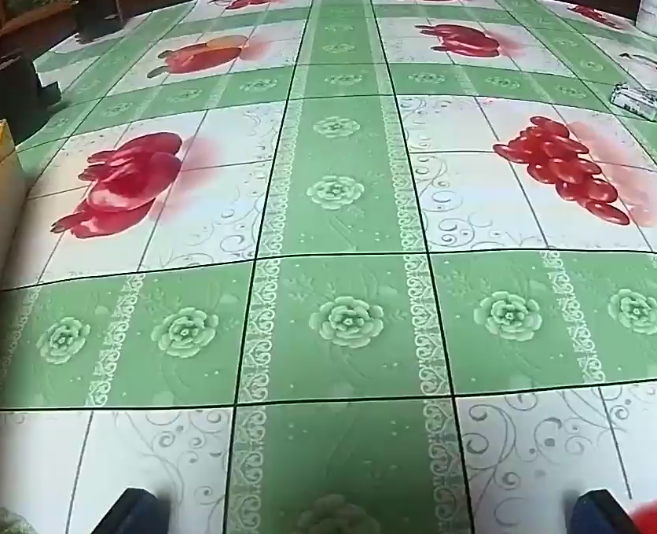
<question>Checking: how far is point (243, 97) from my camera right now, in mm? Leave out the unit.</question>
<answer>277</answer>
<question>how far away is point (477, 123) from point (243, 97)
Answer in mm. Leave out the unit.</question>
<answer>136</answer>
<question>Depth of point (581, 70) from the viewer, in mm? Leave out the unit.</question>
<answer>317</answer>
